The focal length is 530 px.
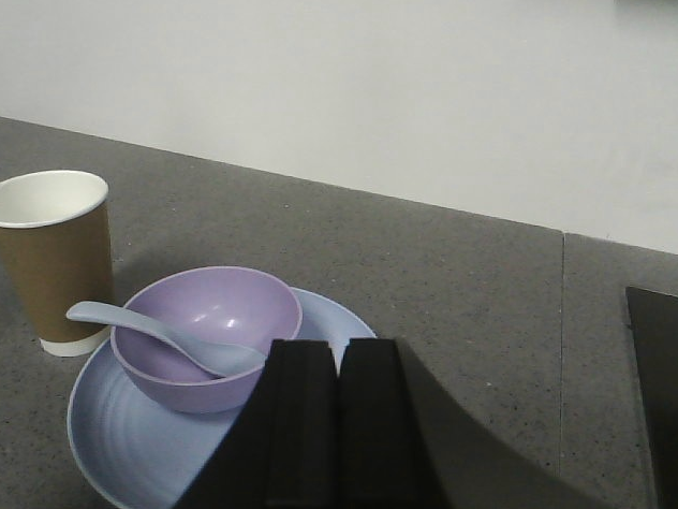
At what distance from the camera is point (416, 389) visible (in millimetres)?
94

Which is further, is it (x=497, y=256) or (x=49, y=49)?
(x=49, y=49)

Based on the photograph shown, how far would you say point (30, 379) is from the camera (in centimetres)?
40.7

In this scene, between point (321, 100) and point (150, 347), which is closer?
point (150, 347)

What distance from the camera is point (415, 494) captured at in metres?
0.075

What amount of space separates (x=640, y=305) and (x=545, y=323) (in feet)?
0.344

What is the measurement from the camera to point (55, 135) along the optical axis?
0.830 m

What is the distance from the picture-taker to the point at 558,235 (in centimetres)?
64.4

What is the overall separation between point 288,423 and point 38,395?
15.03 inches

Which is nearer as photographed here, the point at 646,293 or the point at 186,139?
the point at 646,293

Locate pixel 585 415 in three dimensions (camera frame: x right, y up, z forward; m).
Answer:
(0.185, -0.120, 0.408)

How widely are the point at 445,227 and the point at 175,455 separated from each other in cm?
41.3

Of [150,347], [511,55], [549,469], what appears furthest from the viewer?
[511,55]

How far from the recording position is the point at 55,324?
41.2 centimetres

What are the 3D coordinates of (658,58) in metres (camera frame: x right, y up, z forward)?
(0.322, 0.198, 0.536)

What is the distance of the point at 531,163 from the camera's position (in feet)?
2.066

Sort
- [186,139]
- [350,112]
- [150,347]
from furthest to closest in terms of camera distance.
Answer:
[186,139], [350,112], [150,347]

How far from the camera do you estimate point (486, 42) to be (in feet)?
1.918

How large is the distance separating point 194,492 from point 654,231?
671 mm

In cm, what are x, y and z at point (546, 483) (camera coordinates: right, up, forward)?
(2.6, -2.9, 7.0)

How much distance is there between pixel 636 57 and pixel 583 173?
0.132 metres

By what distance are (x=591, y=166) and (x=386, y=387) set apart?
1.949 ft

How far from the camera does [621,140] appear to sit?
0.584m
